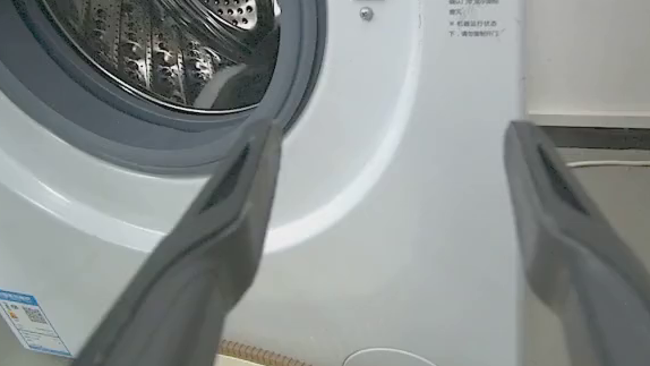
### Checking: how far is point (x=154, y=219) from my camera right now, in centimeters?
58.6 cm

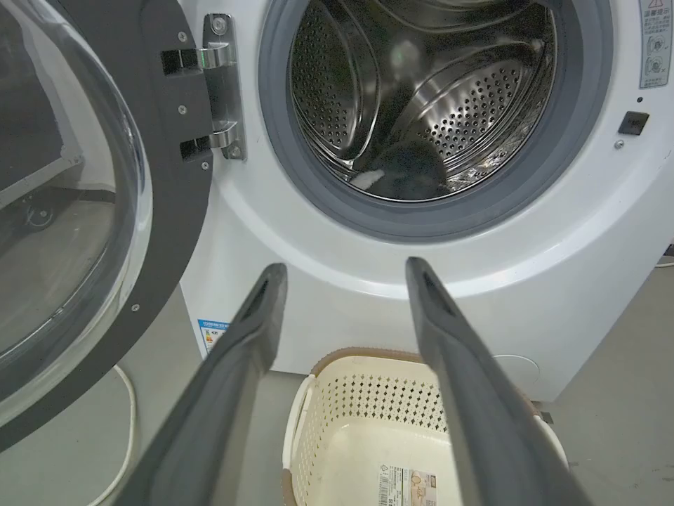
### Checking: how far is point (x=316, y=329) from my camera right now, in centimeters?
55.7 cm

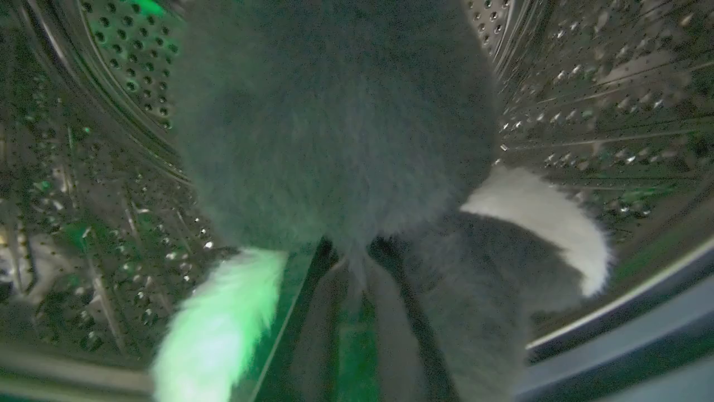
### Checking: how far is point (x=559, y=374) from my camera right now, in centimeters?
13.2 cm

